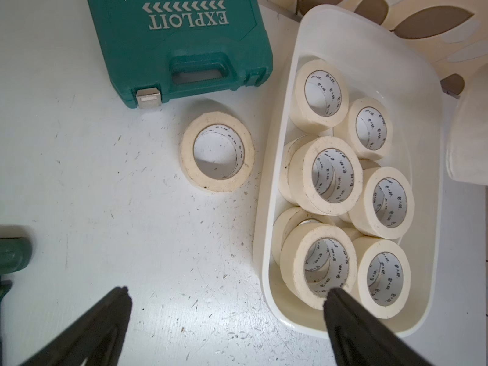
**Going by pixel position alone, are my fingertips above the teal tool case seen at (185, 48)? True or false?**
false

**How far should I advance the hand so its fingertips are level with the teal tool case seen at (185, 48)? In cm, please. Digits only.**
27.1

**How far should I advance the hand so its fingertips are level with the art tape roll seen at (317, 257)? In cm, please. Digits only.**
20.2

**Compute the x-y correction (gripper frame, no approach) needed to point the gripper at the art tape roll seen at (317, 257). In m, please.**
right by 0.157, then down by 0.184

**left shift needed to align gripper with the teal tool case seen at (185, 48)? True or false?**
true

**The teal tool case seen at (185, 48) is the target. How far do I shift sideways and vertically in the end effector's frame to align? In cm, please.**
left by 5.9, then up by 11.5

